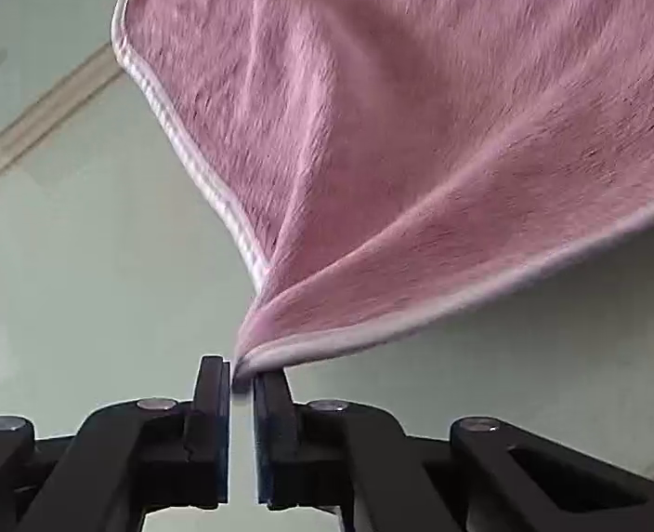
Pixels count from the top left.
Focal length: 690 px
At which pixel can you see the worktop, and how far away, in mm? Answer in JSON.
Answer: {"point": [64, 219], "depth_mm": 343}
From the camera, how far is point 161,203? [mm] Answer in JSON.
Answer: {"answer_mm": 314}
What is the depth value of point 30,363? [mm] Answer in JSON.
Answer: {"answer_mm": 301}
